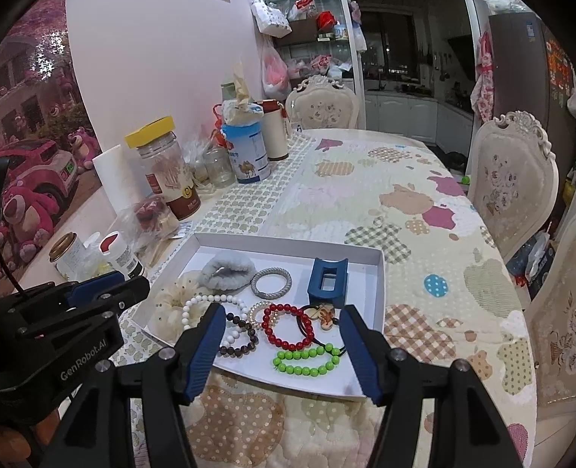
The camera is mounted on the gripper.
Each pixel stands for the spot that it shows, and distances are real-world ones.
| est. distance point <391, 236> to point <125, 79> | 29.8 in |
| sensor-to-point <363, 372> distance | 3.3 in |
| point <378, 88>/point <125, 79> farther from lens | Point <378, 88> |
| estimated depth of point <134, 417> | 7.1 in |
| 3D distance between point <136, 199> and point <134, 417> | 18.1 in |
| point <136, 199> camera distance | 18.2 in |
